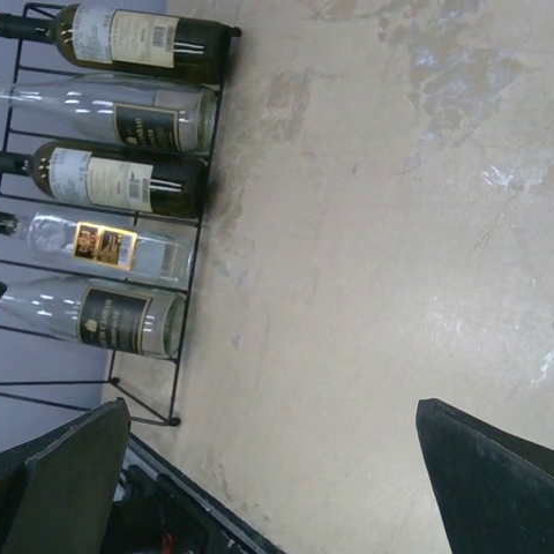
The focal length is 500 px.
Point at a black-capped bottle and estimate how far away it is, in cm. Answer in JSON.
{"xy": [154, 45], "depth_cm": 59.2}
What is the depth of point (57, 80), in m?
0.63
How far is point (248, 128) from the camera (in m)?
0.60
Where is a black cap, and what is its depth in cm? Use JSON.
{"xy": [17, 28], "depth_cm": 62.3}
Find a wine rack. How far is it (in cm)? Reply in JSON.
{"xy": [164, 418], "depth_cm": 65.6}
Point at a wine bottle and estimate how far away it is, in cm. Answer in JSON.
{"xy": [106, 314], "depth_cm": 58.8}
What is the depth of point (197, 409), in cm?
61.5
